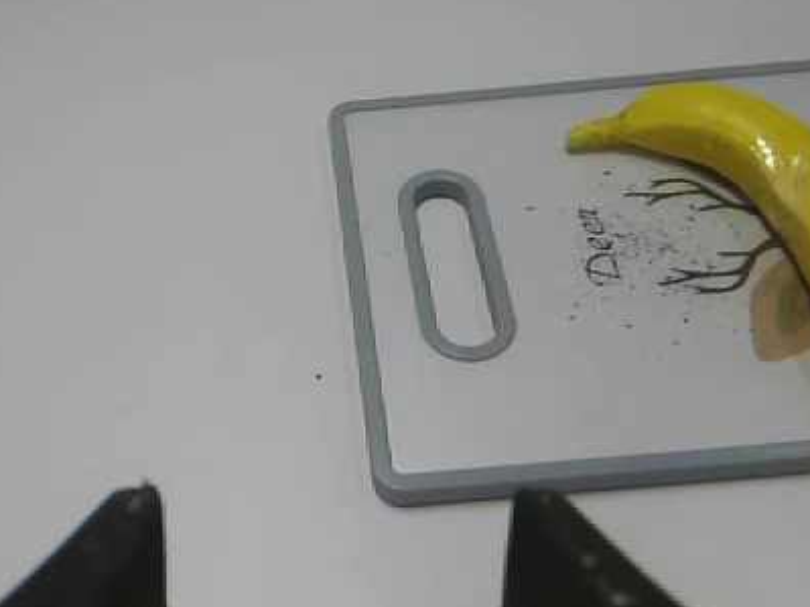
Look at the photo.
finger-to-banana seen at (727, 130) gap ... 38.6 centimeters
